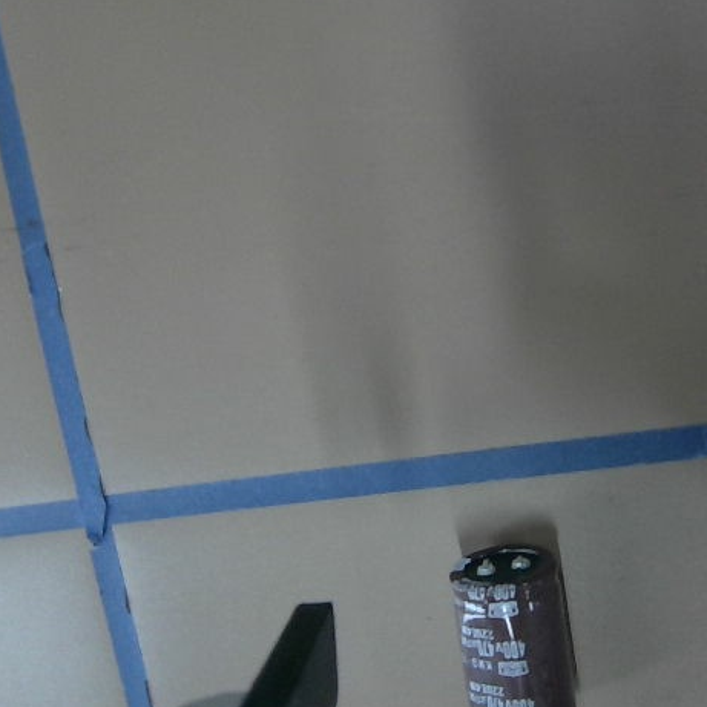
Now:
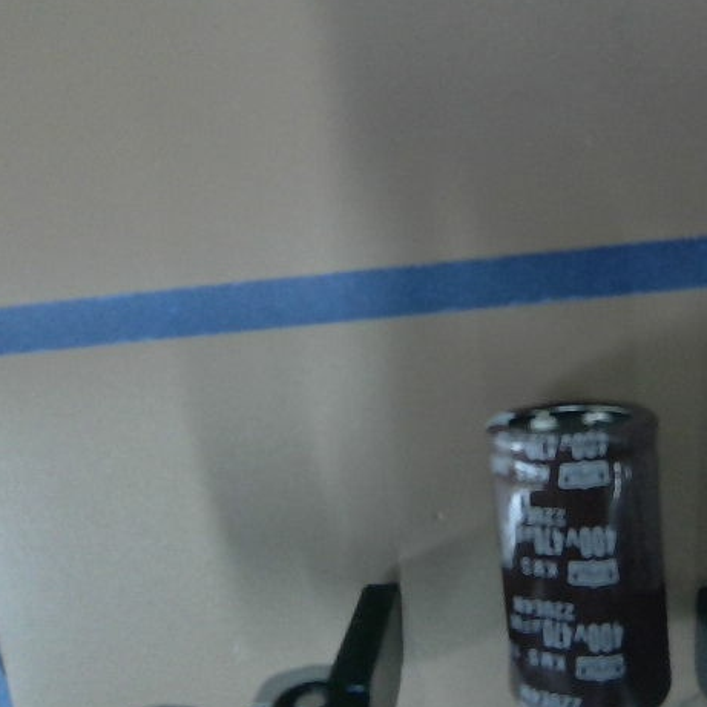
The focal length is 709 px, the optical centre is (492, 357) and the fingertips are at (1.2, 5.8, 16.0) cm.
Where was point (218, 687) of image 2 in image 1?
out of view
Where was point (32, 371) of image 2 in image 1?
[170, 530]
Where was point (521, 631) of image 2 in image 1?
[475, 702]
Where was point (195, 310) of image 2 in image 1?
[270, 490]
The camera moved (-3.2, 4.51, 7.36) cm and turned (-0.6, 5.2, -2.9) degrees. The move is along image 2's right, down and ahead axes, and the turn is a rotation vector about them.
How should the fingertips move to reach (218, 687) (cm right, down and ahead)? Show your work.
Same point in image 1: out of view, so can't triangulate
Depth ≈ 15.6 cm
Right of the camera = (x - centre x) * depth / focal length = (218 - 492) * 15.6 / 709 = -6.0 cm
Down from the camera = (y - centre y) * depth / focal length = (687 - 357) * 15.6 / 709 = 7.3 cm
From the fingertips = (right, down, depth) - fingertips = (-6.0, 7.3, 15.6) - (1.2, 5.8, 16.0) = (-7.2, 1.5, -0.4) cm
If I closed now, would that point be between the fingertips? no
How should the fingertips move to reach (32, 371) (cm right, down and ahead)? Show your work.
Same point in image 1: (170, 530)
Lens distortion: small
Corrected for the turn = (170, 530) rotated by (0.6, -5.2, 2.9) degrees = (81, 511)
Parallax in y = 511 - 371 = 140 px
Pixels from centre = 511 - 357 = 154 px
Depth = (focal length * move down - pixels from centre * move ahead) / parallax = (709 * 4.51 - 154 * 7.36) / 140 = (3197.59 - 1133.44) / 140 = 2064.15 / 140 = 14.7 cm
Right of the camera = (x - centre x) * depth / focal length = (32 - 492) * 14.7 / 709 = -9.5 cm
Down from the camera = (y - centre y) * depth / focal length = (371 - 357) * 14.7 / 709 = 0.3 cm
From the fingertips = (right, down, depth) - fingertips = (-9.5, 0.3, 14.7) - (1.2, 5.8, 16.0) = (-10.7, -5.5, -1.3) cm
If I closed now, would that point be between the fingertips? no
